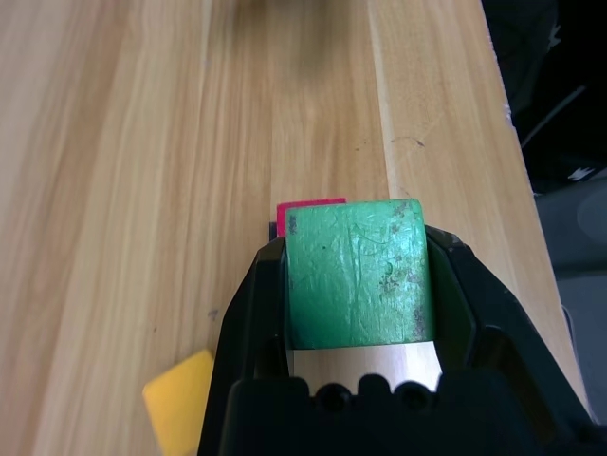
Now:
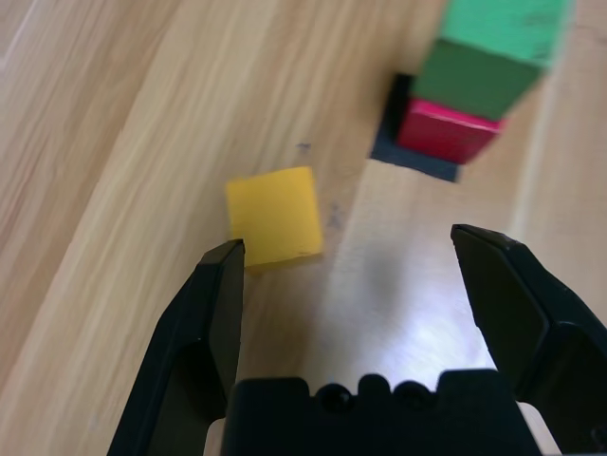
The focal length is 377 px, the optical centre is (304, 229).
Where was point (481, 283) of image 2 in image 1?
on the gripper
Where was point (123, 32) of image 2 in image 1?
[39, 267]
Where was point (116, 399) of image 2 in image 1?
out of view
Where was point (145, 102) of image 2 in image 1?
[70, 321]
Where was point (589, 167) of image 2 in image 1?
hidden
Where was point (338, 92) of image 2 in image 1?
[228, 256]
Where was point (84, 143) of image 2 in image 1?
[23, 380]
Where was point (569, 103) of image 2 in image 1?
[412, 198]
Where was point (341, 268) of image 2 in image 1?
hidden
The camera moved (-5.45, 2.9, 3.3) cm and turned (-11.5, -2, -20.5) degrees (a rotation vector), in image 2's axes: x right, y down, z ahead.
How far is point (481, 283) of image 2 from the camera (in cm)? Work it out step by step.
Same point in image 1: it moves with the camera, so can't triangulate
Estimated depth ≈ 10.4 cm
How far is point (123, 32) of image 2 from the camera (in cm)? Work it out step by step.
Same point in image 1: (39, 267)
Lens distortion: small
Without the rotation = (39, 267) rotated by (11.5, 2, 20.5) degrees = (69, 99)
Disparity in y = 99 − 32 = 67 px
Pixels from centre = 99 − 229 = -130 px
Depth = (focal length × move down − pixels from centre × move ahead) / disparity = (377 × 2.9 − (-130) × 3.3) / 67 = (1093.3 − (-429)) / 67 = 1522.3 / 67 = 22.7 cm
